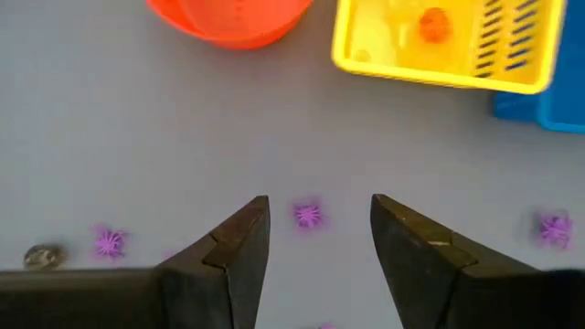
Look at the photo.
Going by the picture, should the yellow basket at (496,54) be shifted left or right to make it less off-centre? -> left
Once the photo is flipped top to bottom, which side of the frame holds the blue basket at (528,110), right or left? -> right
